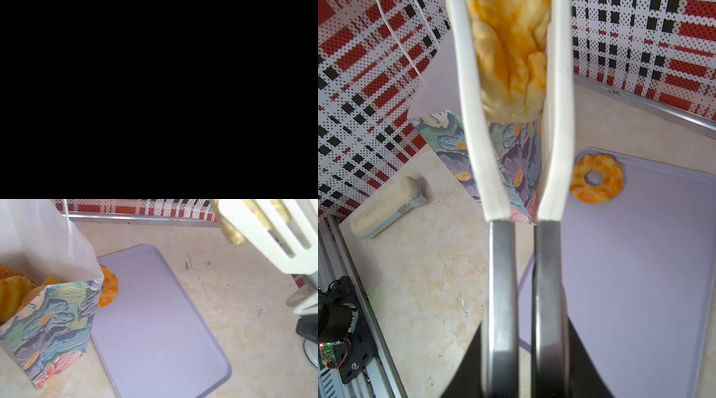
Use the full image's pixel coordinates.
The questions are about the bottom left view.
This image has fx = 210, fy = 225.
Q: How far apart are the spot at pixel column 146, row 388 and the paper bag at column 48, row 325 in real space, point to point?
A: ~0.266 meters.
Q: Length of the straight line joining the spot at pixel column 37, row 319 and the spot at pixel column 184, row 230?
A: ~0.581 meters.
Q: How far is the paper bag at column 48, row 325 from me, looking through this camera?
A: ~0.239 meters.
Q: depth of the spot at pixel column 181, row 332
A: ~0.527 meters.
